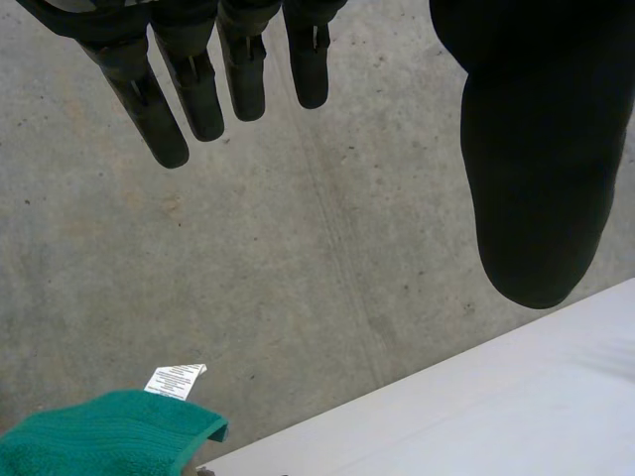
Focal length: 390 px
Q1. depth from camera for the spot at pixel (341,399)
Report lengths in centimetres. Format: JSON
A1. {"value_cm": 67.3}

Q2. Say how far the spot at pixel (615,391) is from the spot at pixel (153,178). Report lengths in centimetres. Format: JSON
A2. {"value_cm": 69.7}

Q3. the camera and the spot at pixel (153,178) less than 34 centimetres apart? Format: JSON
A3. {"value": false}

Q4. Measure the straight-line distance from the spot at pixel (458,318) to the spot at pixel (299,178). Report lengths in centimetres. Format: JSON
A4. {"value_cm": 39.8}

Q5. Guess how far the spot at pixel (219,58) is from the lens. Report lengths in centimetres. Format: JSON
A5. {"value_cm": 65.4}

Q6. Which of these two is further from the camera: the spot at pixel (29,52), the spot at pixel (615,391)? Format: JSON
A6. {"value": "spot at pixel (29,52)"}

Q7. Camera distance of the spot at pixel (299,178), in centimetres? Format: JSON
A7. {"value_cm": 67.8}

